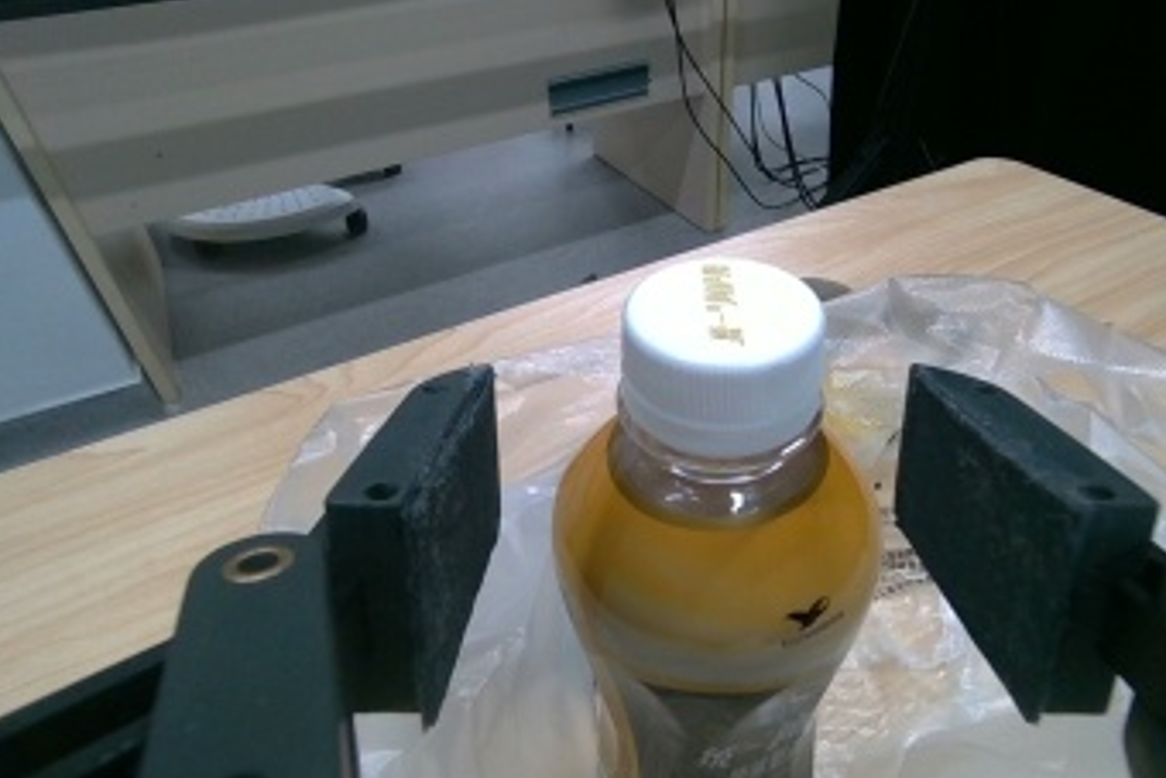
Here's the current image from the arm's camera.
**Question:** Picture-wise, does getting the white ribbed plastic cap at 725,317 to the bottle require moving it down or up?
**Answer:** down

**Question:** Is the white ribbed plastic cap at 725,317 narrower than 1 centimeter or not? (Y/N)
**Answer:** N

